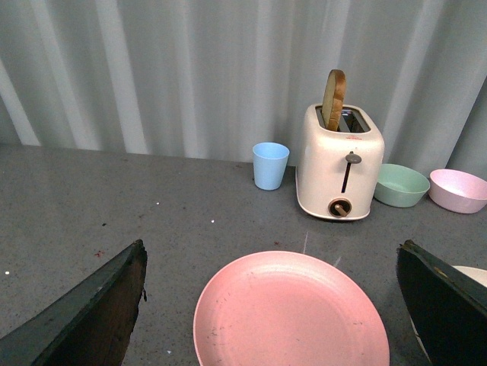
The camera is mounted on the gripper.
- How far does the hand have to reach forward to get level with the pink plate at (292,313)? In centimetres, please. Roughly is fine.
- 18 centimetres
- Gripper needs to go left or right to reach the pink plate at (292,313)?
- Right
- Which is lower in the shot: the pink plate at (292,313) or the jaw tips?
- The pink plate at (292,313)
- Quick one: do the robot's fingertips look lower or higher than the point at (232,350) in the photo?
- Higher
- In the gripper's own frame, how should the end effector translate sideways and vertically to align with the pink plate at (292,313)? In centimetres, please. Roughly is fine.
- Right: 6 centimetres, down: 27 centimetres
